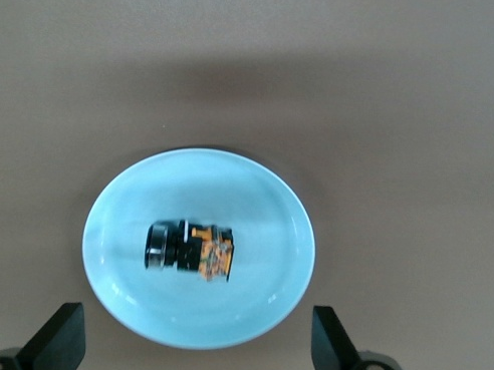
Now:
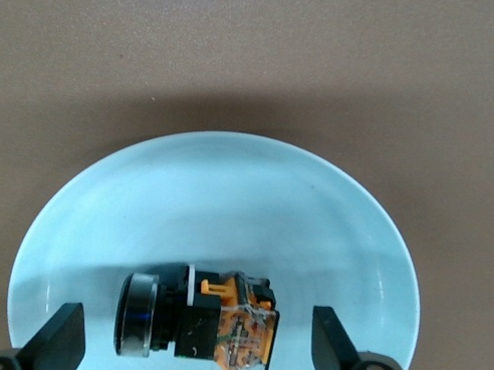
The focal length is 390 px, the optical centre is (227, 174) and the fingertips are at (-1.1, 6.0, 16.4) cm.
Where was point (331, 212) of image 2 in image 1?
[269, 194]
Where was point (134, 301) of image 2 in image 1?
[154, 239]
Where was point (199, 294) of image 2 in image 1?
[191, 236]
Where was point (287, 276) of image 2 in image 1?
[242, 226]
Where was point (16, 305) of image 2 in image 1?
[86, 243]
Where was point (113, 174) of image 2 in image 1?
[141, 170]
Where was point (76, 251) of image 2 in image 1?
[119, 212]
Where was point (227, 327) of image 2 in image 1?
[205, 253]
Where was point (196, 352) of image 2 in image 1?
[188, 267]
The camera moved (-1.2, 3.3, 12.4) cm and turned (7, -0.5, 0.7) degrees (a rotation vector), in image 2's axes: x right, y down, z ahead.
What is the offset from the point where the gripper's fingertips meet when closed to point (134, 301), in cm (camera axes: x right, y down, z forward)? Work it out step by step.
Match in image 1: (154, 239)
Lens distortion: small, but there's too little parallax to triangulate reliably
Depth by eye ≈ 16.1 cm
Right of the camera = (x - centre x) · depth / focal length = (134 - 227) · 16.1 / 390 = -3.8 cm
Down from the camera = (y - centre y) · depth / focal length = (301 - 174) · 16.1 / 390 = 5.2 cm
From the fingertips = (right, down, depth) - fingertips = (-3.8, 5.2, 16.1) - (-1.1, 6.0, 16.4) = (-2.7, -0.8, -0.3) cm
Between the fingers? maybe
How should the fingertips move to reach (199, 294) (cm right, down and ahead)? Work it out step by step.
Match in image 1: (191, 236)
Lens distortion: small
Without the rotation = (191, 236) rotated by (-7, 0.5, -0.7) degrees = (195, 286)
Disparity in y = 286 - 294 = -8 px, too small to triangulate
Depth by eye ≈ 16.3 cm
Right of the camera = (x - centre x) · depth / focal length = (199 - 227) · 16.3 / 390 = -1.2 cm
Down from the camera = (y - centre y) · depth / focal length = (294 - 174) · 16.3 / 390 = 5.0 cm
From the fingertips = (right, down, depth) - fingertips = (-1.2, 5.0, 16.3) - (-1.1, 6.0, 16.4) = (-0.1, -1.0, -0.1) cm
Between the fingers? yes
